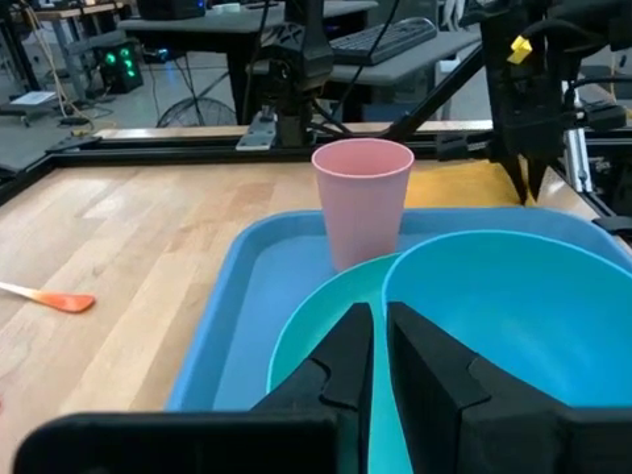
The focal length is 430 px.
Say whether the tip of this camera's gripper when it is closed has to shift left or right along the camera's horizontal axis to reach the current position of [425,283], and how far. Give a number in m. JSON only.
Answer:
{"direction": "right", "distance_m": 0.056}

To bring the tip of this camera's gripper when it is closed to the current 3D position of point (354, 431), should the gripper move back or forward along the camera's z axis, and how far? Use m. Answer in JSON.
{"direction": "back", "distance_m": 0.057}

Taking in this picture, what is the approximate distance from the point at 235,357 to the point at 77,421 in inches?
11.31

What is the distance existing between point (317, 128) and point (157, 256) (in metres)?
0.304

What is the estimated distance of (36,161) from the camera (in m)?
0.640

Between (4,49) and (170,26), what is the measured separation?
3968mm

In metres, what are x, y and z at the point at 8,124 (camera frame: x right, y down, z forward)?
(-2.664, -0.976, 3.797)

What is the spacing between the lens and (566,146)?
531 mm

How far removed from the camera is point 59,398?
0.968 ft

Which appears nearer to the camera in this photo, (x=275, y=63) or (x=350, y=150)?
(x=350, y=150)

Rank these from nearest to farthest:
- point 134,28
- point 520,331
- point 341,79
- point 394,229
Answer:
1. point 520,331
2. point 394,229
3. point 341,79
4. point 134,28

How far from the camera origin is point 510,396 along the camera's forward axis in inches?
2.32

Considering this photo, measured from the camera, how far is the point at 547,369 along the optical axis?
0.250 meters

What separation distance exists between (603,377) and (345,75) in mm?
714

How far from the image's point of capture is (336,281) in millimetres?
326

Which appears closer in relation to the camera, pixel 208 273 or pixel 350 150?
pixel 350 150

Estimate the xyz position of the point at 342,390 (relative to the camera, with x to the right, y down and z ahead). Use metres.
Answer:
(0.004, 0.023, 0.063)

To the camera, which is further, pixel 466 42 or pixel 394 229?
pixel 466 42

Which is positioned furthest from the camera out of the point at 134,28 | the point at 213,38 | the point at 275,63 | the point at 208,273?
the point at 134,28

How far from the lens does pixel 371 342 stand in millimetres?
84

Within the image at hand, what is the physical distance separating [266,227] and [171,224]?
0.418 feet

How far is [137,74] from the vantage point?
455.1 cm

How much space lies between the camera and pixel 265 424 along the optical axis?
0.116 ft

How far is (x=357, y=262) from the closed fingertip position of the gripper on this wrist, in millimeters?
254

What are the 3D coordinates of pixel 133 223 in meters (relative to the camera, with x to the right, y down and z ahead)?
(-0.210, -0.016, 0.501)

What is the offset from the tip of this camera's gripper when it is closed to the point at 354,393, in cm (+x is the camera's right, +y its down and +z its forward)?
(-0.9, 0.3, -4.6)

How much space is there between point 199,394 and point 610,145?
2.044ft
